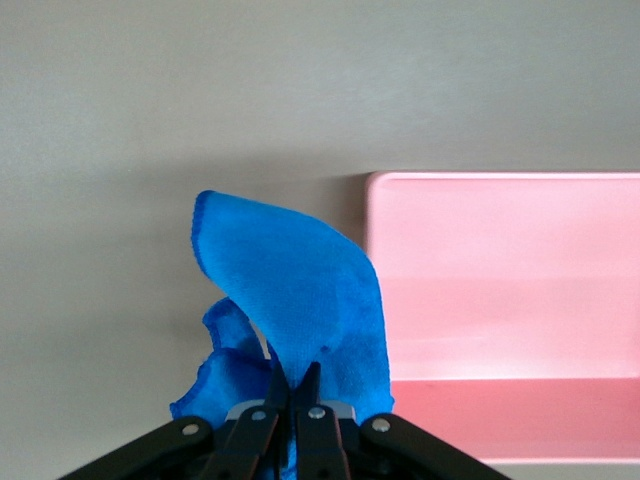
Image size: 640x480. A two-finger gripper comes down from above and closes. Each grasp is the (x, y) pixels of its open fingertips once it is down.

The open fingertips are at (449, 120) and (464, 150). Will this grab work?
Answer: No

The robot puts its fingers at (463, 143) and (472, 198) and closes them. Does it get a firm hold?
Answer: Yes

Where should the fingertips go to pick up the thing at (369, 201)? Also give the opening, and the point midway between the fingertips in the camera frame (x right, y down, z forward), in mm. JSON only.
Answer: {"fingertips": [[464, 152], [477, 191]], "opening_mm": 35, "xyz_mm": [122, -57, 317]}

